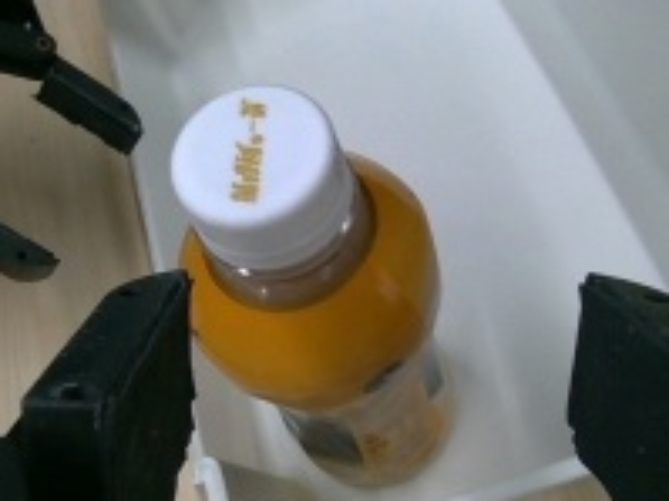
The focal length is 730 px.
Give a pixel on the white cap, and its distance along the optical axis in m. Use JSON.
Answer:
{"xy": [257, 173], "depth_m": 0.122}

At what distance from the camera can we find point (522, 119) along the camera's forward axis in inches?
12.61

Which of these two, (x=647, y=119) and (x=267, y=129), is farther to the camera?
(x=647, y=119)

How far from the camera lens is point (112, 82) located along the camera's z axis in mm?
372

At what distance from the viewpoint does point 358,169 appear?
0.507ft

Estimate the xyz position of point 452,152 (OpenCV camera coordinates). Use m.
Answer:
(0.051, -0.042, 0.319)

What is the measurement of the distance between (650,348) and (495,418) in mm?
186

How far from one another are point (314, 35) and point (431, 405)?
0.214 m

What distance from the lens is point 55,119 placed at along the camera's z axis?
1.206ft

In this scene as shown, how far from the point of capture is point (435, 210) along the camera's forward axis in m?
0.306

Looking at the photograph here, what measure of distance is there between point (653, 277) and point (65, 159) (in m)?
0.268

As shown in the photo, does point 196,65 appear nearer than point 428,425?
No

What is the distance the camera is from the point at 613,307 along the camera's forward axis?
3.62 inches

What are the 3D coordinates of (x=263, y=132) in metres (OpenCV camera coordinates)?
(-0.012, -0.020, 0.125)

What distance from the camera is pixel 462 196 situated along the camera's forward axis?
0.308 meters

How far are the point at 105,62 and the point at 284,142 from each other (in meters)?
0.288

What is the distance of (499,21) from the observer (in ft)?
1.139

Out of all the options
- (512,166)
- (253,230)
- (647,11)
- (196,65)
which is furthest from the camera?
(196,65)
